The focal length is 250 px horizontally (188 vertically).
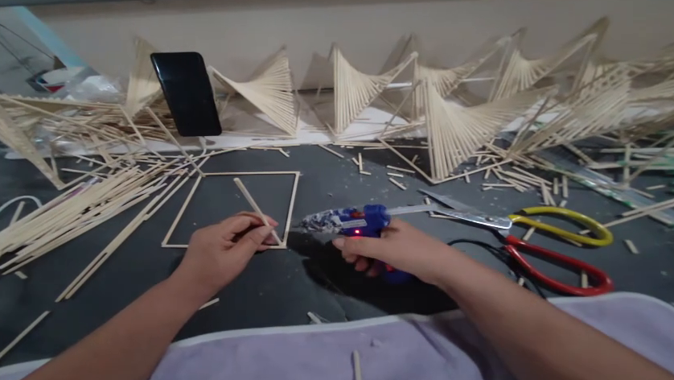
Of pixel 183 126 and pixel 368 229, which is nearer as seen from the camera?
pixel 368 229

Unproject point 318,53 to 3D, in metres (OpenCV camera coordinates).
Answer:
(-0.038, -0.348, 0.485)

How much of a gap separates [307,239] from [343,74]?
0.372 metres

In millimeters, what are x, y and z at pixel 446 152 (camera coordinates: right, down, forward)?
(158, -72, 396)

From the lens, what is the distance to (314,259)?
0.319 meters

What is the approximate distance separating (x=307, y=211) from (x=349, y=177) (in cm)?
10.8

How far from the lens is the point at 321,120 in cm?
52.2

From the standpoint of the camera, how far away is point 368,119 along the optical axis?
0.528m

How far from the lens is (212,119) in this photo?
1.327 ft

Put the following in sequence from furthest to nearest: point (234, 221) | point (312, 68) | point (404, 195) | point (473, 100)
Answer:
point (473, 100) → point (312, 68) → point (404, 195) → point (234, 221)

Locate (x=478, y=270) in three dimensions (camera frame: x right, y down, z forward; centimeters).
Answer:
(11.7, 9.0, 23.2)

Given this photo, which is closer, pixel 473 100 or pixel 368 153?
pixel 368 153

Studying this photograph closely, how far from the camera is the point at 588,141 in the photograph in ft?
1.734

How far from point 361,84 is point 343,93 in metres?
0.037

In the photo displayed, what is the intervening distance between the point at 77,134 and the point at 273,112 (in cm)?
37.9

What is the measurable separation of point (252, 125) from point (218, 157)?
12.7 cm

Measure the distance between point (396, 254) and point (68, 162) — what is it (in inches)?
22.83

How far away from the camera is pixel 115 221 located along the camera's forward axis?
33.0 centimetres

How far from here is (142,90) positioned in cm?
40.2

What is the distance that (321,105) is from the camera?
53.8 centimetres

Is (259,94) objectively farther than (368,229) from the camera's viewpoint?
Yes

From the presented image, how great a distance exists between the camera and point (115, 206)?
1.116ft

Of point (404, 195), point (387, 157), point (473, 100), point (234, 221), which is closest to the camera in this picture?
point (234, 221)
